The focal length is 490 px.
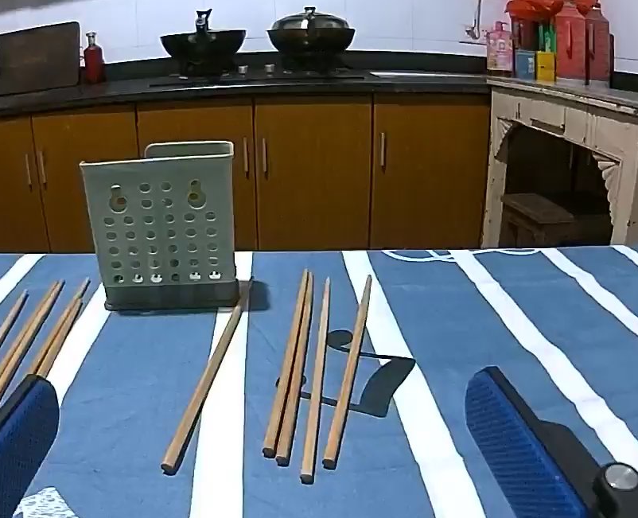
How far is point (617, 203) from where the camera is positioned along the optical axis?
0.888 m

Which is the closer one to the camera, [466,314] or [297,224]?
[466,314]

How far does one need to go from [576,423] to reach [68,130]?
1616mm

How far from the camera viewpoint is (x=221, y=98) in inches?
57.73

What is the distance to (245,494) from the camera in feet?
0.834

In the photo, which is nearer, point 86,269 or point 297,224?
point 86,269

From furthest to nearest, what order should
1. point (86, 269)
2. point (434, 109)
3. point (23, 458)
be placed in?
point (434, 109) → point (86, 269) → point (23, 458)

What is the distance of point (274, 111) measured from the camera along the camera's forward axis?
1.499 meters

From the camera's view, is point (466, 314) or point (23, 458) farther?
point (466, 314)

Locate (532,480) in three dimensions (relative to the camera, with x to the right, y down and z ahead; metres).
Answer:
(0.042, 0.043, 0.082)

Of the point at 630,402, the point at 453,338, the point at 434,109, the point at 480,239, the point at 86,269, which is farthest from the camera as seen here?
the point at 480,239

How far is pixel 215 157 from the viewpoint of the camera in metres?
0.394

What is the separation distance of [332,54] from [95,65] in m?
1.012

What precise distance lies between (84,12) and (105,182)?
6.275 feet

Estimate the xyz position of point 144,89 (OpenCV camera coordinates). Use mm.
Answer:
(-574, -565, 1493)

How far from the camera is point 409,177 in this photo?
1.627 m

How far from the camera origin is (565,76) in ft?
5.751

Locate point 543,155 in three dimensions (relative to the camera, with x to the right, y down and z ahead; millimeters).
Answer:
(809, -355, 1596)

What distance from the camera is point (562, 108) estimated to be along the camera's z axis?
106.7 centimetres

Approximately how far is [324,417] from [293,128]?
1.319 metres

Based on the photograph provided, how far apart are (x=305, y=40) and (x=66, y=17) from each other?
1.119 meters

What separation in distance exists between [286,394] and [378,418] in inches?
2.61

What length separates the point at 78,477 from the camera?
24.9 cm
